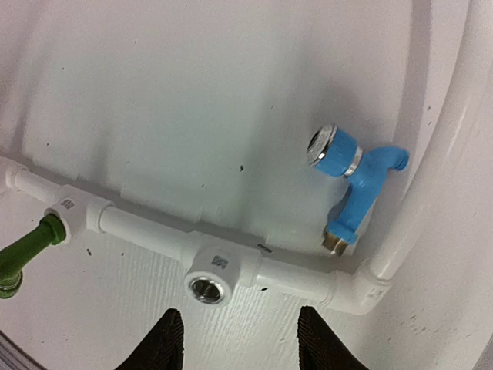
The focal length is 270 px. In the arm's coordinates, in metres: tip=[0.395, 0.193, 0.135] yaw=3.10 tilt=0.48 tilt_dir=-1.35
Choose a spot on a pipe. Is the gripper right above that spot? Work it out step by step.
Pipe: at (449, 140)
Spot straight below the gripper: (264, 243)
Error right in the picture ≈ 0.122 m
Error up in the picture ≈ 0.079 m
Picture right, in the arm's axes = (cos(yaw), sin(yaw)) = (cos(3.10), sin(3.10)) = (-0.999, 0.042)
Picture up, in the arm's axes = (-sin(yaw), cos(yaw)) = (-0.042, -0.999)
Move = error right × picture right + error up × picture up = 0.122 × (-0.999, 0.042) + 0.079 × (-0.042, -0.999) = (-0.125, -0.074) m
New position = tip + move = (0.395, 0.193) + (-0.125, -0.074) = (0.270, 0.119) m
Distance to move = √((-0.125)² + (-0.074)²) = 0.145 m
Lined up (within 0.02 m)? 0.145 ≥ 0.02, so no
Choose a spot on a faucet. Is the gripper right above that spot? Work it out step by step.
Faucet: at (334, 153)
Spot straight below the gripper: (264, 243)
Error right in the picture ≈ 0.054 m
Error up in the picture ≈ 0.074 m
Picture right, in the arm's axes = (cos(yaw), sin(yaw)) = (cos(3.10), sin(3.10)) = (-0.999, 0.042)
Picture up, in the arm's axes = (-sin(yaw), cos(yaw)) = (-0.042, -0.999)
Move = error right × picture right + error up × picture up = 0.054 × (-0.999, 0.042) + 0.074 × (-0.042, -0.999) = (-0.057, -0.072) m
New position = tip + move = (0.395, 0.193) + (-0.057, -0.072) = (0.338, 0.121) m
Distance to move = √((-0.057)² + (-0.072)²) = 0.092 m
Lined up (within 0.02 m)? 0.092 ≥ 0.02, so no
